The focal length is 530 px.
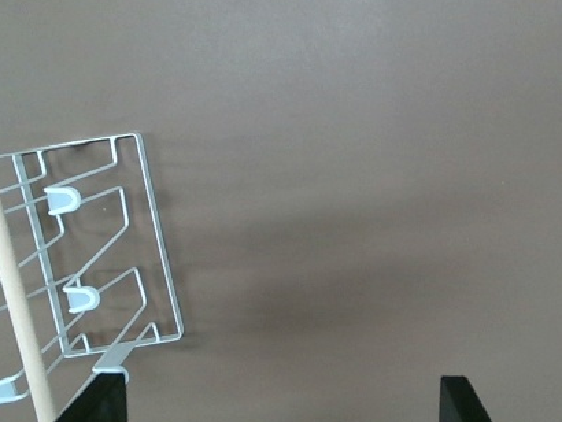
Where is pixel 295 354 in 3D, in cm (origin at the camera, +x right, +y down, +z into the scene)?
(1.7, 15.7, 59.4)

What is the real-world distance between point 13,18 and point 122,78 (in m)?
0.121

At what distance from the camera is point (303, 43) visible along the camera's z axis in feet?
1.707

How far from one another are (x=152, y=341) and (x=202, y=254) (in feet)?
0.368

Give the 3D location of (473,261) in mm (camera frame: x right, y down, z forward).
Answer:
(206, 54, 558)

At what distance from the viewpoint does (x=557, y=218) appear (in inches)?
21.33

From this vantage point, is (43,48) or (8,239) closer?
(8,239)

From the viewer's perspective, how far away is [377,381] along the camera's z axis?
595 millimetres

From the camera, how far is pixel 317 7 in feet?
1.680

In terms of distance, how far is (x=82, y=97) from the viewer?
54.7 centimetres

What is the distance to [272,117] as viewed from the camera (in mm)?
539

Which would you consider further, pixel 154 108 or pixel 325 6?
pixel 154 108

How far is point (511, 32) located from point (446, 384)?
0.465m

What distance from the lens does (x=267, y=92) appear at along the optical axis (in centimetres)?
53.3

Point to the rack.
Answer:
(54, 288)

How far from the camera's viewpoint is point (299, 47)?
522mm

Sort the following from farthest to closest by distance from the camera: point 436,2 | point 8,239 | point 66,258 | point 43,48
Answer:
point 66,258 > point 43,48 > point 436,2 > point 8,239

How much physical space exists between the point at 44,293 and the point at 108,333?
8.0 centimetres
